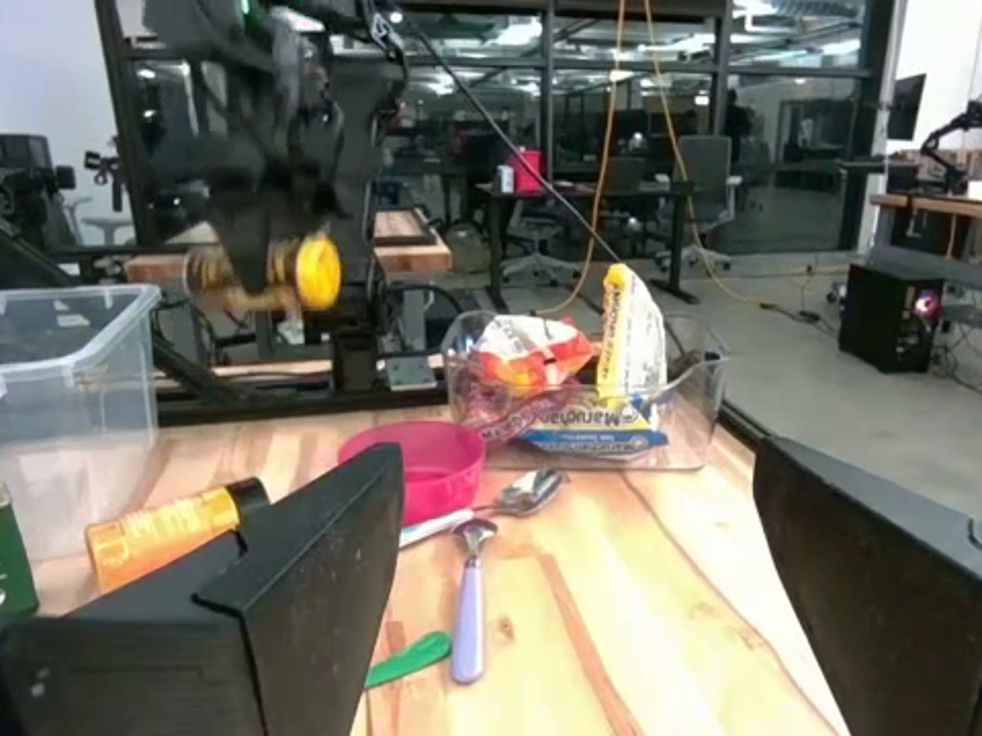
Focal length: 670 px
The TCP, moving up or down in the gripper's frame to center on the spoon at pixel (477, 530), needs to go 23 centimeters down.
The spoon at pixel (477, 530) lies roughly 40 centimeters from the fingertips.
